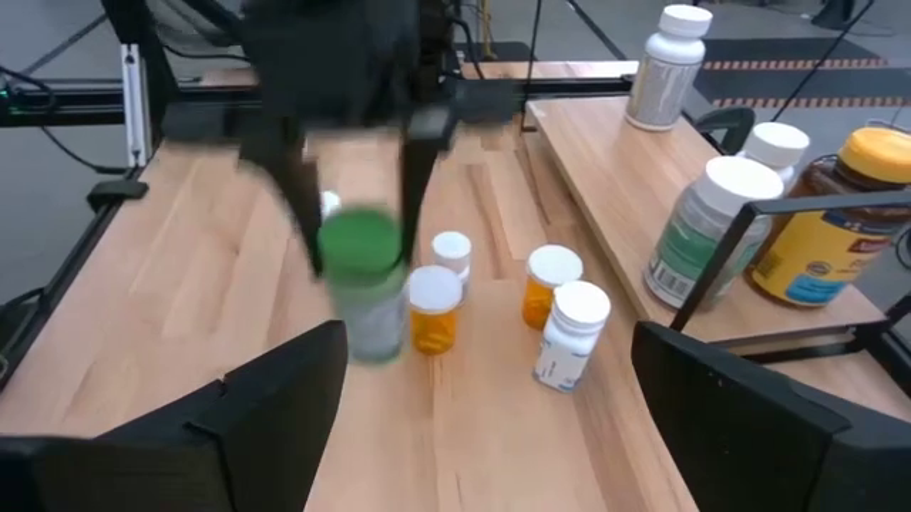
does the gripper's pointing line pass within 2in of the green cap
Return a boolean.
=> False
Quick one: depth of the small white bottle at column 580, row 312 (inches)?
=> 12.7in or so.
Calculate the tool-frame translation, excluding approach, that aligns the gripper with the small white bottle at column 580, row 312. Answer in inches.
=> Go 3.1in right and 3.6in down.
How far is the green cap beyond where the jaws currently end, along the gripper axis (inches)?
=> 5.5in from the fingertips.
